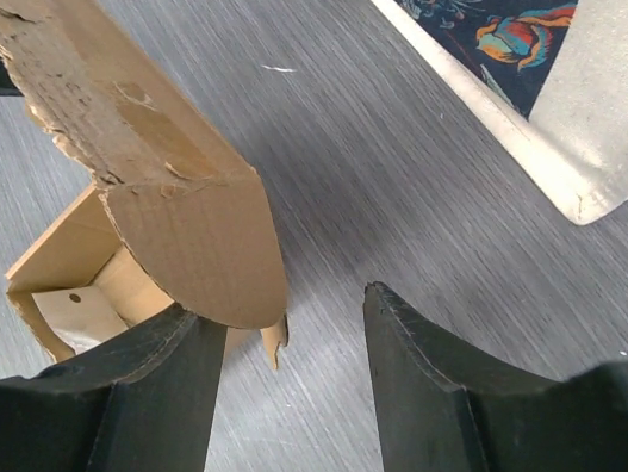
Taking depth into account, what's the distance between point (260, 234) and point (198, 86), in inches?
9.0 in

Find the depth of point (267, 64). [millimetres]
313 mm

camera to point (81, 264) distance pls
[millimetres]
296 mm

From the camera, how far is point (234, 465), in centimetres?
27.9 cm

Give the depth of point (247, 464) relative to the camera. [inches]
10.9 in

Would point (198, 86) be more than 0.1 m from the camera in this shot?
yes

